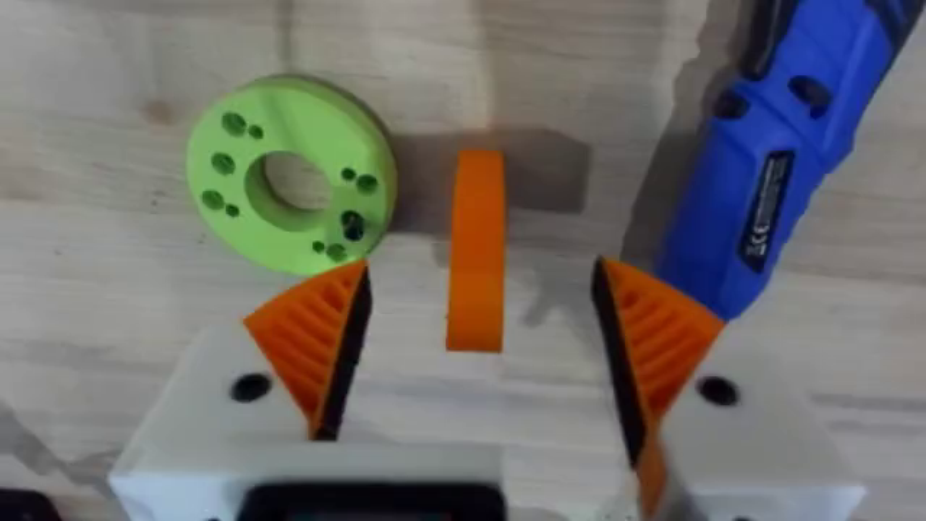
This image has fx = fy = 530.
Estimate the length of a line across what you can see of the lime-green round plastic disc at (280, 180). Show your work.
True size ≈ 8.9 cm
Opposite edges: (201, 212), (385, 139)
Apparent size = √((385 − 201)² + (212 − 139)²) = 198 px
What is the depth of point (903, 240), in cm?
25.4
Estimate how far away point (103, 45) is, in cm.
21.8
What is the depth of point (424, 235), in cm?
26.0
